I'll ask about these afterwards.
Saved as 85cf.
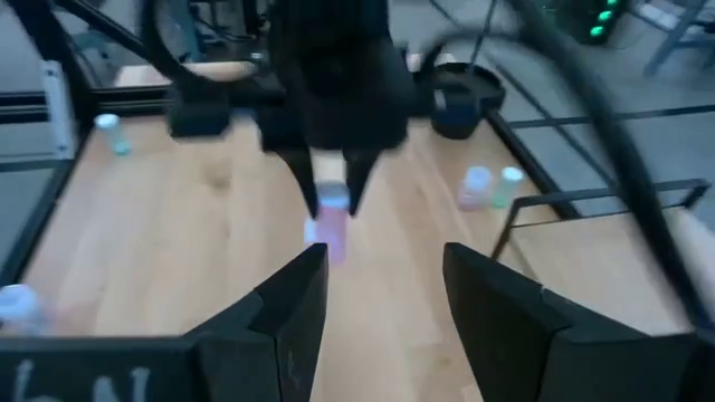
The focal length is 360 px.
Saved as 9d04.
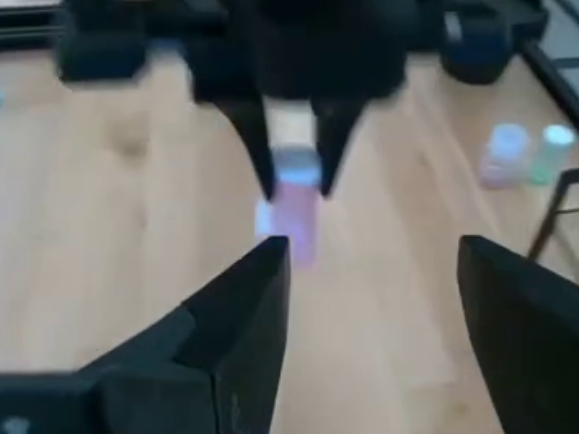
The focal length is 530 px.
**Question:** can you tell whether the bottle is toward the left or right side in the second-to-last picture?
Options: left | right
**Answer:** right

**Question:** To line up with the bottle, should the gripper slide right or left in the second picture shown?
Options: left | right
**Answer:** right

